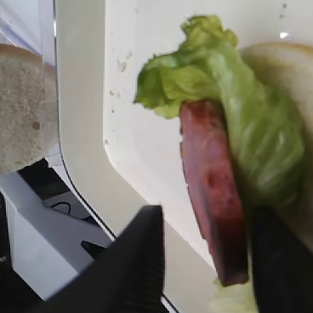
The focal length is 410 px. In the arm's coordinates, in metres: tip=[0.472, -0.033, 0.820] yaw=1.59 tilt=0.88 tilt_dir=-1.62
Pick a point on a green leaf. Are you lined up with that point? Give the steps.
Green leaf: pixel (232, 103)
Going straight down, the gripper lands at: (208, 239)
Error right in the picture ≈ -0.002 m
Error up in the picture ≈ 0.038 m
Picture right, in the arm's axes = (cos(yaw), sin(yaw)) = (cos(1.59), sin(1.59)) = (-0.019, 1.000)
Picture up, in the arm's axes = (-sin(yaw), cos(yaw)) = (-1.000, -0.019)
Move = error right · picture right + error up · picture up = -0.002 · (-0.019, 1.000) + 0.038 · (-1.000, -0.019) = (-0.038, -0.003) m
Target = tip + move = (0.472, -0.033) + (-0.038, -0.003) = (0.434, -0.036) m
Length of the move = √((-0.038)² + (-0.003)²) = 0.038 m
Lined up (within 0.02 m)? 0.038 ≥ 0.02, so no
